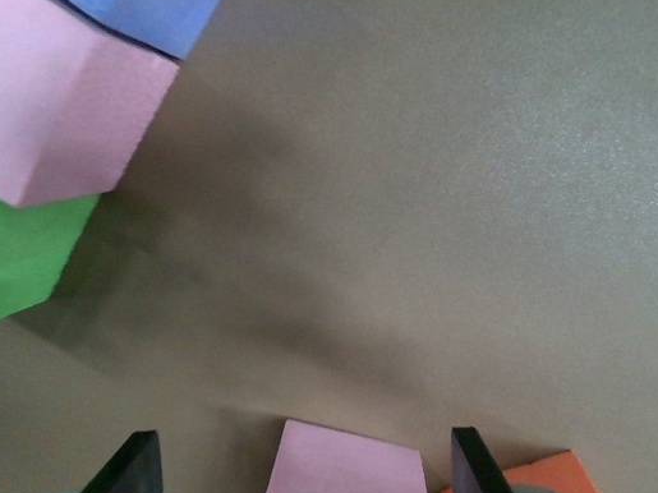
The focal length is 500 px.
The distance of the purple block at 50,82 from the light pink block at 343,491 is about 0.167 meters.
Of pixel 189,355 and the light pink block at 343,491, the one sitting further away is pixel 189,355.
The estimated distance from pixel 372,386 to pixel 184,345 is 0.087 meters.
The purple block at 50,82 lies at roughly 0.138 meters from the camera.
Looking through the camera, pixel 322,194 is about 0.204 meters away.
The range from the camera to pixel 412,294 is 0.208 meters.
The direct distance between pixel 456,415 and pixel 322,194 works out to 0.114 meters.
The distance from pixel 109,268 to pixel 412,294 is 0.132 meters.
